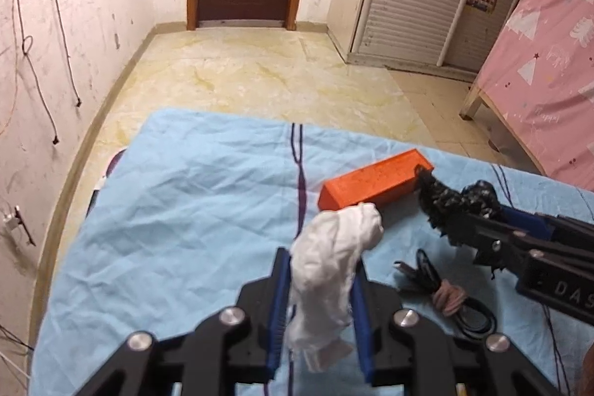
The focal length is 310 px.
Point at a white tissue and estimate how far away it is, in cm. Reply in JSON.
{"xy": [328, 248], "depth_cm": 10.3}
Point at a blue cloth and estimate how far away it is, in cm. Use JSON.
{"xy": [191, 217], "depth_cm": 18.2}
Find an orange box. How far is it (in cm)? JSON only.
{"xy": [383, 182], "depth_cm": 20.3}
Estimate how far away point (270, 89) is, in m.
1.650
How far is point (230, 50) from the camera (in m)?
1.914
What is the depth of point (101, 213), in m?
0.166
